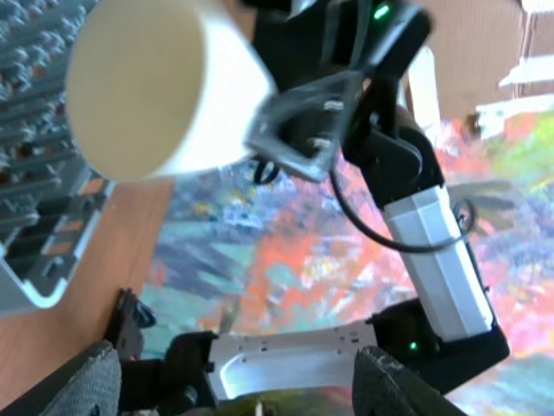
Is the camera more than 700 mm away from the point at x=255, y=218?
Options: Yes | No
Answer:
Yes
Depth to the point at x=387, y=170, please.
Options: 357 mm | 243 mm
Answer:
357 mm
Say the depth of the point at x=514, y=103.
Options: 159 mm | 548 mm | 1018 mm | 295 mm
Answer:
1018 mm
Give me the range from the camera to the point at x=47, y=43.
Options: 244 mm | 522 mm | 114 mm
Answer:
522 mm
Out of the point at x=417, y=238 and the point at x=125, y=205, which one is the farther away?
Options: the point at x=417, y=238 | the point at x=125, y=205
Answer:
the point at x=125, y=205
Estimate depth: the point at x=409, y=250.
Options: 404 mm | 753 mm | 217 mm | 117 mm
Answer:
404 mm
